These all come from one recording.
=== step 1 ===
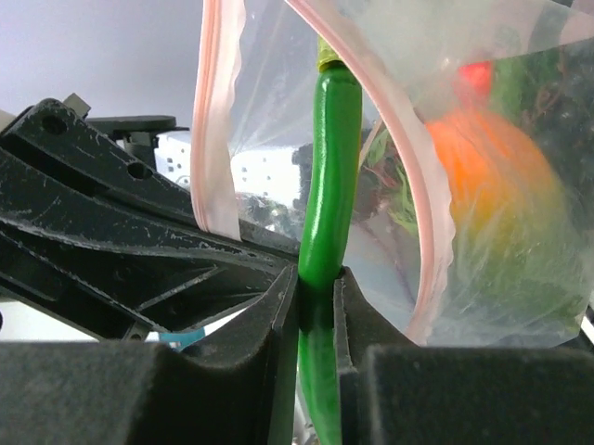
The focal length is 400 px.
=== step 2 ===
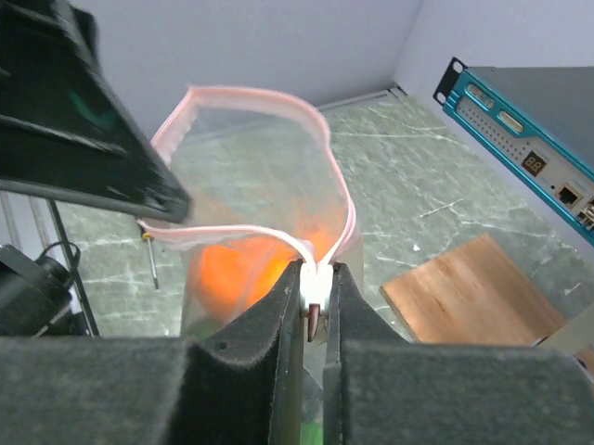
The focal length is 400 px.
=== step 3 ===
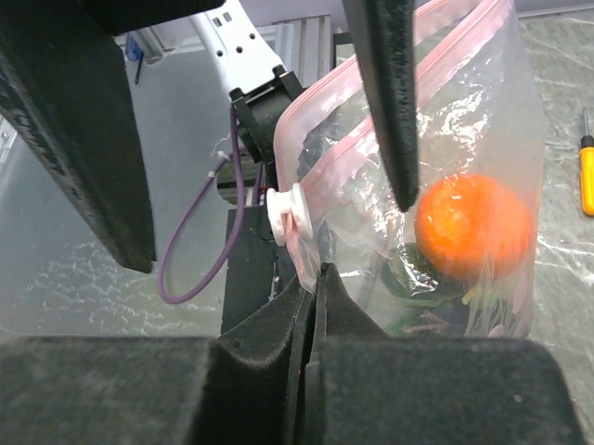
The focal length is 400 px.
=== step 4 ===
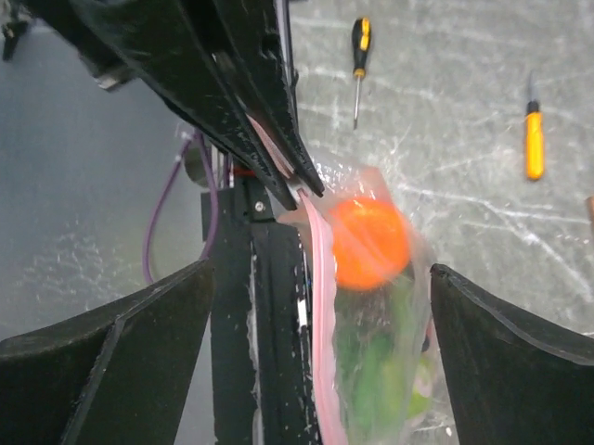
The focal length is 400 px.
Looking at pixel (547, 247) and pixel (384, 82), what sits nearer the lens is pixel (547, 247).
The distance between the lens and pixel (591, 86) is 47.2 cm.
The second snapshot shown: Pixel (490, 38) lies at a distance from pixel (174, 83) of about 53.9 cm.
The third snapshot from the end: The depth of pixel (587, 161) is 27.2 cm.
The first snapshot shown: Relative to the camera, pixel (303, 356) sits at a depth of 13.0 cm.
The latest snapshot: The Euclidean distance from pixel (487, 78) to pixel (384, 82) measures 13.4 cm.
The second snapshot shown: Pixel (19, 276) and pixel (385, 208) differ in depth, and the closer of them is pixel (19, 276).
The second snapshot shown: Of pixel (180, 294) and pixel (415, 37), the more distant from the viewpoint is pixel (415, 37).
